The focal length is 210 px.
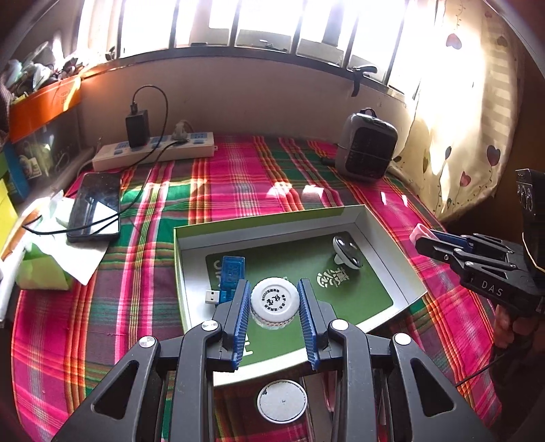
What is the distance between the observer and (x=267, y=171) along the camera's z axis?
362mm

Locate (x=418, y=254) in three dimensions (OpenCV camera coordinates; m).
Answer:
(0.234, 0.038, 0.276)

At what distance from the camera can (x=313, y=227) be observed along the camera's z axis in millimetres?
263

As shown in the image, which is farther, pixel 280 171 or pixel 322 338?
pixel 280 171

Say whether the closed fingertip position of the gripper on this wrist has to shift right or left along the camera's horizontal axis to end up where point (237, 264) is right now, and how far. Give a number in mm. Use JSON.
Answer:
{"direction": "left", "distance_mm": 32}

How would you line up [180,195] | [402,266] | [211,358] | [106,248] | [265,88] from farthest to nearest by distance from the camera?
[265,88] → [180,195] → [402,266] → [106,248] → [211,358]

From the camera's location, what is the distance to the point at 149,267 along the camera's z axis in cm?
19.0

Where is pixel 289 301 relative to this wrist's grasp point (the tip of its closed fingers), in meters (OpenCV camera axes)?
(0.010, 0.003, -0.021)

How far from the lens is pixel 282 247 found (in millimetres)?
240

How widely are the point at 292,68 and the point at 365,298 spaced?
1.594 feet

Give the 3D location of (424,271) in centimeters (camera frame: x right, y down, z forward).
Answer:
(23.1, 6.1, 25.2)

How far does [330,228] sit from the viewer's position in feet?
0.897

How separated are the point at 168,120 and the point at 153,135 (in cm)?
5.4

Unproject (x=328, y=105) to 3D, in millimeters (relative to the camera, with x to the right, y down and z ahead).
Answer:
(146, -323, 457)

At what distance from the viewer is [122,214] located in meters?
0.235

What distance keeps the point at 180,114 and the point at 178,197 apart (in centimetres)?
27.1

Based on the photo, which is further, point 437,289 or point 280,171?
point 280,171

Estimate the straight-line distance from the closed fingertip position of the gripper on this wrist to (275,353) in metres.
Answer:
0.074

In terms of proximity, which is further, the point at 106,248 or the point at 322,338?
the point at 106,248

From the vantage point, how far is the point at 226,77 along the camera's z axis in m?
0.369

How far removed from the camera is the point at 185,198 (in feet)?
0.896

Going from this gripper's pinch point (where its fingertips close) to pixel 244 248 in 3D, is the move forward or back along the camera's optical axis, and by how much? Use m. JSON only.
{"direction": "forward", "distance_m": 0.100}

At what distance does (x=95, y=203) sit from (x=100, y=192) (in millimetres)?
30

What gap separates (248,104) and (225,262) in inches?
15.81

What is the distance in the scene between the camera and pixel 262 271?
213 millimetres

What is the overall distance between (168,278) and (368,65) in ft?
2.039

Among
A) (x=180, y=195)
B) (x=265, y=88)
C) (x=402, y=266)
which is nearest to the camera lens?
(x=402, y=266)
